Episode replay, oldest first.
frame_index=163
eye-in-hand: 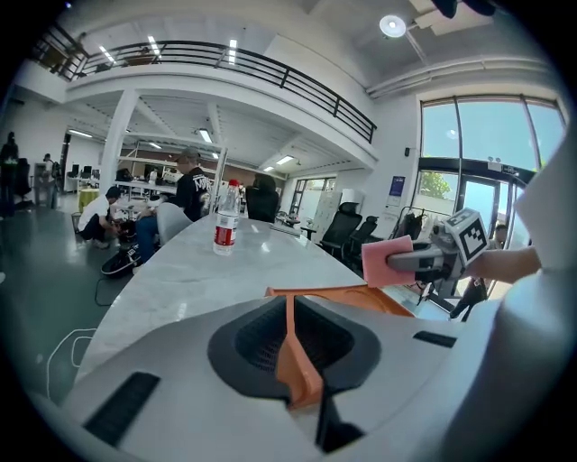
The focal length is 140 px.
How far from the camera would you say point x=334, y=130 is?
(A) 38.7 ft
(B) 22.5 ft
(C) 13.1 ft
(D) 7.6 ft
D

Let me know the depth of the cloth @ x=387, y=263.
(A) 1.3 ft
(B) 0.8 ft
B

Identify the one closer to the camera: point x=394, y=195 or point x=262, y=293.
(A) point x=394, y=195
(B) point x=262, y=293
B

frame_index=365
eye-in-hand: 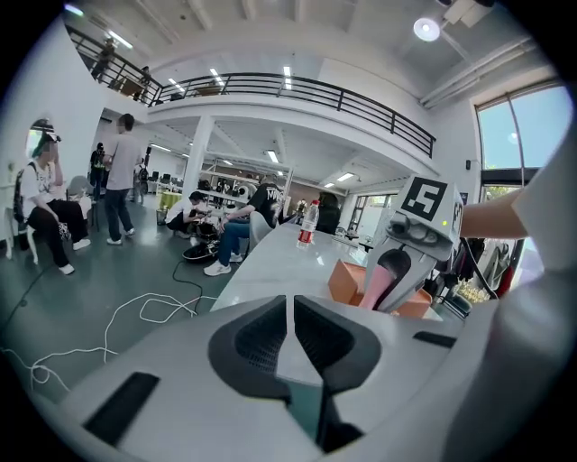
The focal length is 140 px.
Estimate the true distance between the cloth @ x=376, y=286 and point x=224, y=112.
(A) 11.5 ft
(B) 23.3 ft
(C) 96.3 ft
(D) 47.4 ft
A

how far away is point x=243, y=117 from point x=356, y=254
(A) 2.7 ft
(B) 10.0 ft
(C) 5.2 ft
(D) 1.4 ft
B

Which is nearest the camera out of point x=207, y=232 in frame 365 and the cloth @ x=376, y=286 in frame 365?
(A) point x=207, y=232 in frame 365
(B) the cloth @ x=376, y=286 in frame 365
B

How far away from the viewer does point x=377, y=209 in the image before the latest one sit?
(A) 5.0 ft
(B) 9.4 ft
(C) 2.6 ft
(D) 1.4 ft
B

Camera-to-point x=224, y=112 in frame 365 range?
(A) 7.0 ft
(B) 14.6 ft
A

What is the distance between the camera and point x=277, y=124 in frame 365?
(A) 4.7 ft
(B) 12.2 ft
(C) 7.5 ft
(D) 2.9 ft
C

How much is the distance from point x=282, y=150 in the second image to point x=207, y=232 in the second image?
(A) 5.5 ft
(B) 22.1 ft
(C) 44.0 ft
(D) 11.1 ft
D

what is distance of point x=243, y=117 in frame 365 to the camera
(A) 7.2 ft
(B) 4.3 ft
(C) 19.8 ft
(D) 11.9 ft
A

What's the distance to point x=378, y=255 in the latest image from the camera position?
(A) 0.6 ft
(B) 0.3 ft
A

